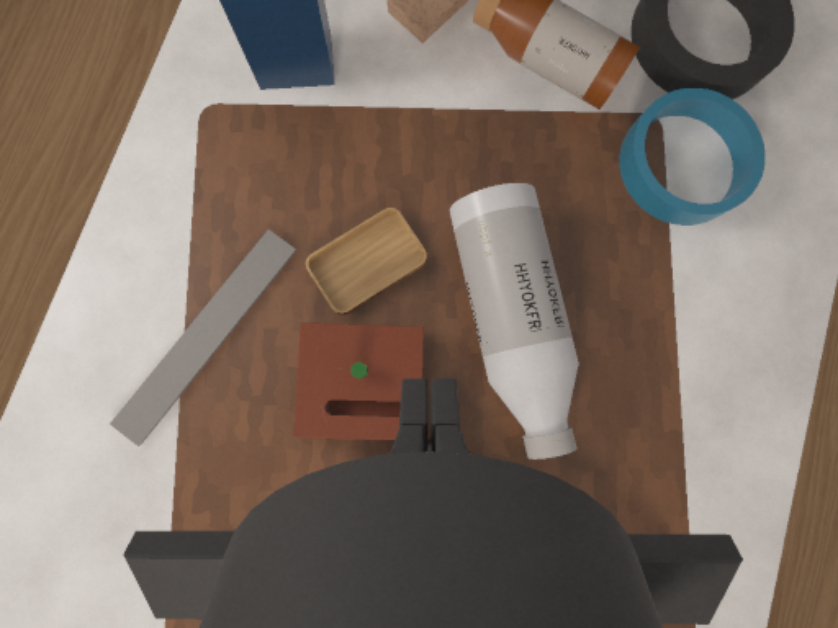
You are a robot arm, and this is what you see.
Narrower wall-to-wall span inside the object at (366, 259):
4 centimeters
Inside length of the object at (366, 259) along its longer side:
7 centimeters
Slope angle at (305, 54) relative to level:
90 deg
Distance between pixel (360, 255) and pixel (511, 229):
11 centimeters
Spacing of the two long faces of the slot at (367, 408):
1 centimeter
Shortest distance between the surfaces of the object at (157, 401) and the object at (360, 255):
1 centimeter
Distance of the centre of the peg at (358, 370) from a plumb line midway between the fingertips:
4 centimeters
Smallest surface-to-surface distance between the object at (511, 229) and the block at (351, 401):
3 centimeters
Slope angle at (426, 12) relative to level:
1 deg
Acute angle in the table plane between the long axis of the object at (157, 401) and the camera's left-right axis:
54 deg
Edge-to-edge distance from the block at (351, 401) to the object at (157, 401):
4 centimeters
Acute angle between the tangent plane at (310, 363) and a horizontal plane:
0 deg
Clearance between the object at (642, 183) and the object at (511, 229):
8 centimeters
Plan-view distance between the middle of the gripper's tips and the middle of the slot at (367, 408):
3 centimeters
